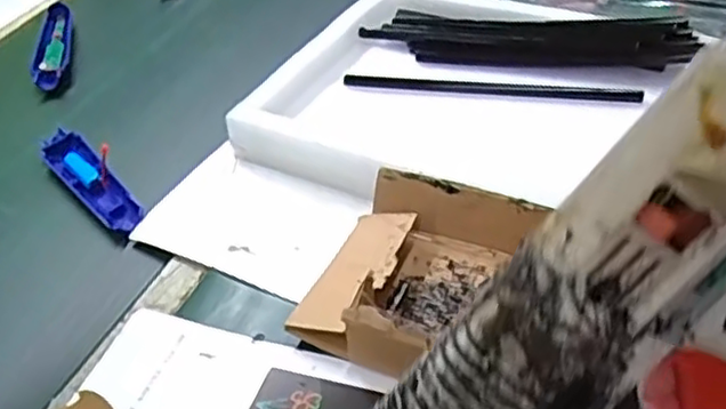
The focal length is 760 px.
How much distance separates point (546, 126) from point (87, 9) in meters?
0.548

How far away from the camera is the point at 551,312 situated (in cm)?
19.6

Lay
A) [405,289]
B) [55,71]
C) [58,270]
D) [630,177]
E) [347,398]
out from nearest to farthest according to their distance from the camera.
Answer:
[630,177], [347,398], [405,289], [58,270], [55,71]

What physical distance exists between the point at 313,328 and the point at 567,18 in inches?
15.78

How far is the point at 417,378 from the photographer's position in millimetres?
220

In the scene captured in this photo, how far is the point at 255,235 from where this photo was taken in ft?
1.960

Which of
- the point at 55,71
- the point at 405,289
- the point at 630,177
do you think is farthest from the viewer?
the point at 55,71

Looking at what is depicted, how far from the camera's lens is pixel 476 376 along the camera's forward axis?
205 millimetres

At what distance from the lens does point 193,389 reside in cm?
49.6

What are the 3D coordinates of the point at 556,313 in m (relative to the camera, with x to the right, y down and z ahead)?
(0.050, 0.028, 0.196)

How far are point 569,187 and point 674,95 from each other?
1.790ft

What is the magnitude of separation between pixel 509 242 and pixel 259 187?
218mm

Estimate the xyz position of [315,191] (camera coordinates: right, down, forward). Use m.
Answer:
(-0.039, -0.011, 0.635)

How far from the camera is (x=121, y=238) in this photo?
2.040ft

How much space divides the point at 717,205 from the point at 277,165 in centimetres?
48.9

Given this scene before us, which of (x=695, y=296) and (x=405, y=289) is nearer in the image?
(x=695, y=296)

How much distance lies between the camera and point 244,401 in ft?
1.598

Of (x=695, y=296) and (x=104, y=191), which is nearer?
(x=695, y=296)

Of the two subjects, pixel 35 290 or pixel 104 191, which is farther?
pixel 104 191

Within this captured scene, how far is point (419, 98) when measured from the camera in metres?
0.701

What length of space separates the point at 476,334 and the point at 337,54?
0.582m

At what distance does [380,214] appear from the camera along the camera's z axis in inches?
22.82

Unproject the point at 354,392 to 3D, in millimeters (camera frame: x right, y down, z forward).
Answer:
(-5, 121, 484)
